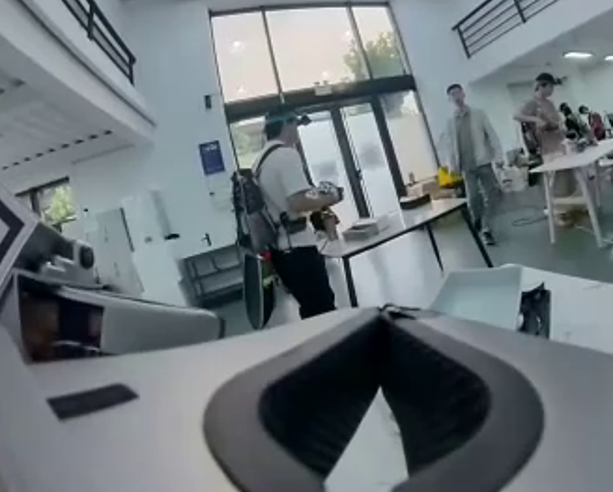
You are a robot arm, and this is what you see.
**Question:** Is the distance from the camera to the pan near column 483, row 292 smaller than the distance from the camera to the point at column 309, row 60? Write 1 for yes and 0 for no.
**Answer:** 1

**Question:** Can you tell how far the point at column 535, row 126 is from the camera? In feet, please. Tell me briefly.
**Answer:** About 6.5 ft from the camera.

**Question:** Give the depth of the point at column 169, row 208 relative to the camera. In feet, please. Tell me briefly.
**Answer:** Somewhere near 12.7 ft.

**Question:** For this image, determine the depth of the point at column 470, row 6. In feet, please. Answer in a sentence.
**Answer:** I'd estimate 11.0 ft.

